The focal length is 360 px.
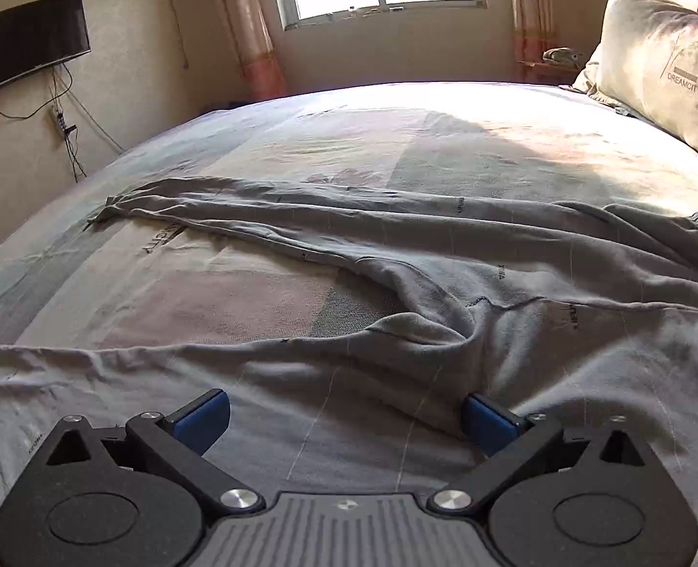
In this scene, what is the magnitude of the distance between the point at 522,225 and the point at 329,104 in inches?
33.31

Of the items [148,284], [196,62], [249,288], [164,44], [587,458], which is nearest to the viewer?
[587,458]

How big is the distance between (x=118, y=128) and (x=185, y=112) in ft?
2.11

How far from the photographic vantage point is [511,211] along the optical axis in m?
0.25

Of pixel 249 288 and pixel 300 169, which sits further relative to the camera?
pixel 300 169

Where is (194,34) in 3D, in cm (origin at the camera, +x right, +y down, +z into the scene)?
(-112.7, -187.2, 202.3)

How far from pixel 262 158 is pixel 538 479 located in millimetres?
561

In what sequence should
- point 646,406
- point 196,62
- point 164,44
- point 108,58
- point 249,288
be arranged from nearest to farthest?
point 646,406
point 249,288
point 108,58
point 164,44
point 196,62

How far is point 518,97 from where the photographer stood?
78.1cm

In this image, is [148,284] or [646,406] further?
[148,284]

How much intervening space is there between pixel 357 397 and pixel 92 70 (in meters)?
2.33

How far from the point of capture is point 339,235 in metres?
0.29

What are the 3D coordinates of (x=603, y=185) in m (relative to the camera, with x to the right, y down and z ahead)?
(0.276, -0.113, 0.312)

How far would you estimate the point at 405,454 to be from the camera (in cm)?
13.5

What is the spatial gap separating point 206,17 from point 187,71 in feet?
1.51

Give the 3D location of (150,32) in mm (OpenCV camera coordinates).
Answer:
(-1327, -1742, 1730)

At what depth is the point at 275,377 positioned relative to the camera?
0.589 ft

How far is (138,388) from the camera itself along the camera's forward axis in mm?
185

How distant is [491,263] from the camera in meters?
0.22

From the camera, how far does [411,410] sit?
14.9cm

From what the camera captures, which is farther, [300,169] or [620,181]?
[300,169]

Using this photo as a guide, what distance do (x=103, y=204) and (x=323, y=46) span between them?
217.4 cm

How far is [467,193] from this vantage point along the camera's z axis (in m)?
0.32
